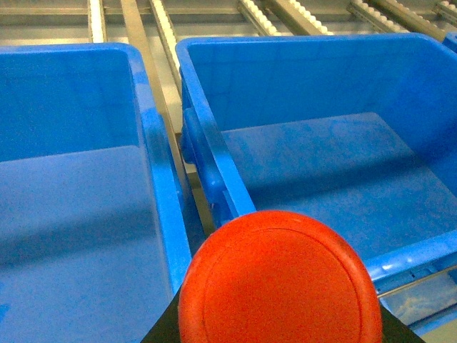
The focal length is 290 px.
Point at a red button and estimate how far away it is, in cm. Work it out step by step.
Pixel: (278, 282)
Endpoints: (186, 276), (370, 276)
Size in the image = 370 - 186 = 184 px
Physical size ≈ 4.3 cm
Distance = focal length × physical size / size in the image = 290 × 4.3 / 184 = 6.8 cm
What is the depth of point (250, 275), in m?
0.06
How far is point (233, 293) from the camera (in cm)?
6.3
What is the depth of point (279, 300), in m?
0.06
